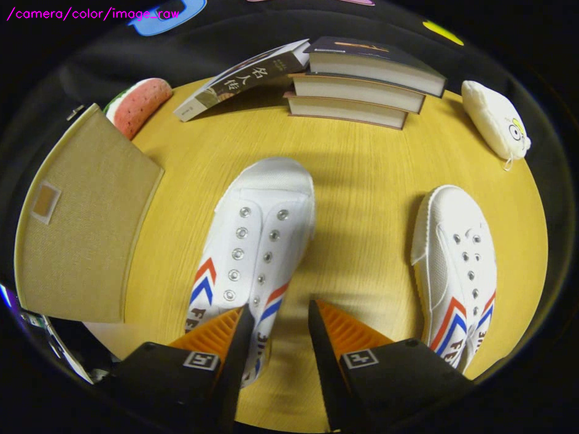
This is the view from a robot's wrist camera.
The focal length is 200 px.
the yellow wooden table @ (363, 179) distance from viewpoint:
206 millimetres
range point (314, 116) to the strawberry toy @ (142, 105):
453 millimetres
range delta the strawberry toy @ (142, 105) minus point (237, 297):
206 millimetres
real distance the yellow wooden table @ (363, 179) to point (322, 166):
51 millimetres
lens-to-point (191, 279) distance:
190 millimetres
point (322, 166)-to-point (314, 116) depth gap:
41 millimetres
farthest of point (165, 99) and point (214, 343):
point (165, 99)
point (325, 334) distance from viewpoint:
94 millimetres
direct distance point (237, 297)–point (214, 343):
53 millimetres
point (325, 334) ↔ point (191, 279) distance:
159 millimetres
